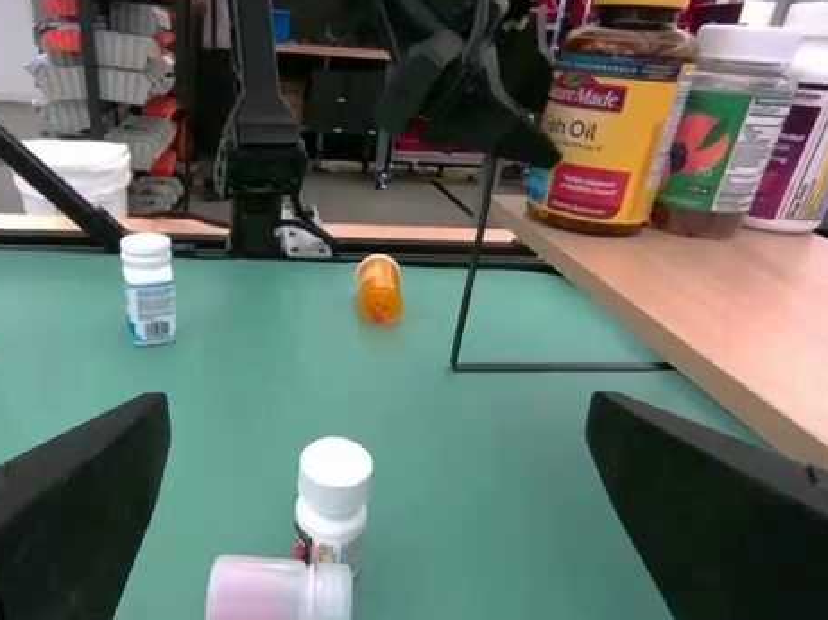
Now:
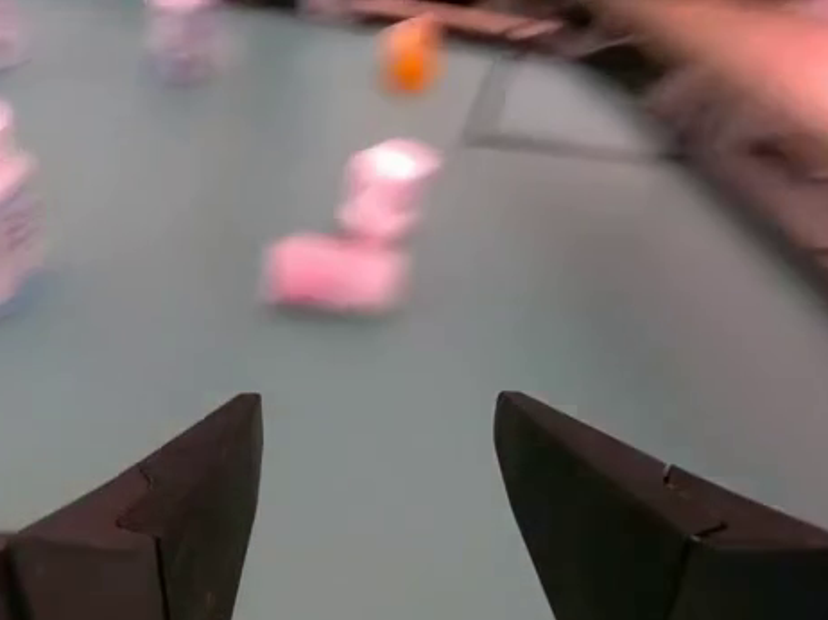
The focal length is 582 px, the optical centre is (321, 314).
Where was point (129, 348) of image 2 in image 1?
out of view
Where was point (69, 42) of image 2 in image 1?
[48, 315]
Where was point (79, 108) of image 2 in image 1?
[43, 390]
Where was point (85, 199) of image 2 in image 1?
hidden
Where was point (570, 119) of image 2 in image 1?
[553, 334]
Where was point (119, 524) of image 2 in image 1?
on the gripper
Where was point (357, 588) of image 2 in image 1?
out of view
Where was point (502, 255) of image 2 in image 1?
[489, 523]
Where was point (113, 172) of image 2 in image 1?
hidden
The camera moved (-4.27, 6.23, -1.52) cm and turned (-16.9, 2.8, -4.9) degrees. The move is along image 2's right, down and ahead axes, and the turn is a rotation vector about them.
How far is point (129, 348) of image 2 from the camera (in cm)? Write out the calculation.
Match in image 1: out of view, so can't triangulate
Depth ≈ 26.4 cm
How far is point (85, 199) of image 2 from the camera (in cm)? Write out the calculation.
Match in image 1: hidden, so can't triangulate
Depth ≈ 33.5 cm
